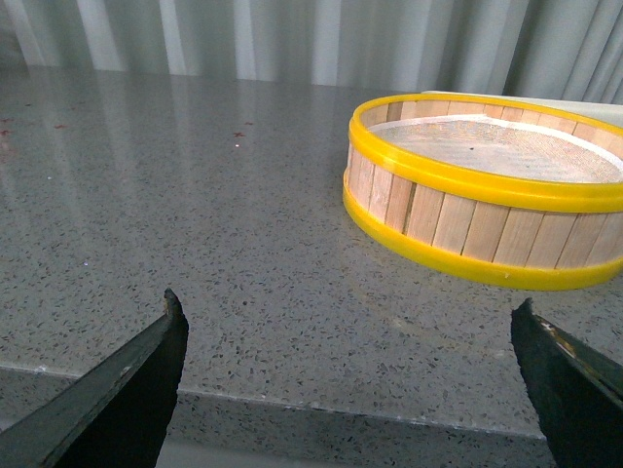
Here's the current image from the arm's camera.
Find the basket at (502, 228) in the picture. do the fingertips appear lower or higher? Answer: Lower.
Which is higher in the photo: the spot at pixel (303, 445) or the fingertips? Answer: The fingertips.
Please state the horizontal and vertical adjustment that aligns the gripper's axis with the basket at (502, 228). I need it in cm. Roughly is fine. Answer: Right: 10 cm, down: 3 cm.
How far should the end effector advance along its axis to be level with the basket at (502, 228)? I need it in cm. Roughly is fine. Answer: 11 cm.
